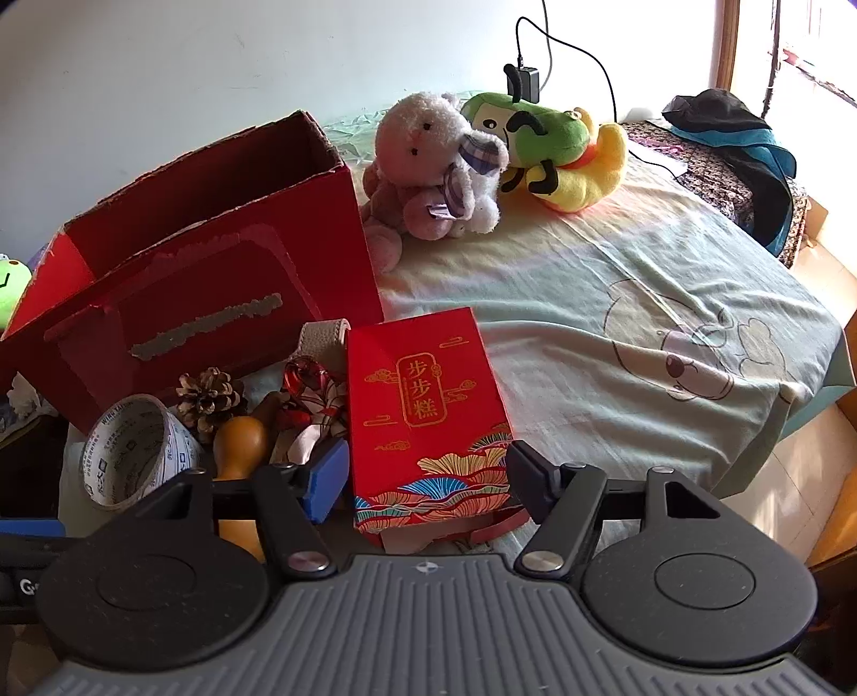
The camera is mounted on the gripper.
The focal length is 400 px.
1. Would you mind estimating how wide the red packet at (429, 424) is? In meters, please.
0.078 meters
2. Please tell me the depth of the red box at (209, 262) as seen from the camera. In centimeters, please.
21.1 centimeters
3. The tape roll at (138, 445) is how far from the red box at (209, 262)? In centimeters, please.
14.7 centimeters
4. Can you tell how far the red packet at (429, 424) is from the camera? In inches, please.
7.8 inches
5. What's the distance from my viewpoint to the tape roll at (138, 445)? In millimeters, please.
228 millimeters
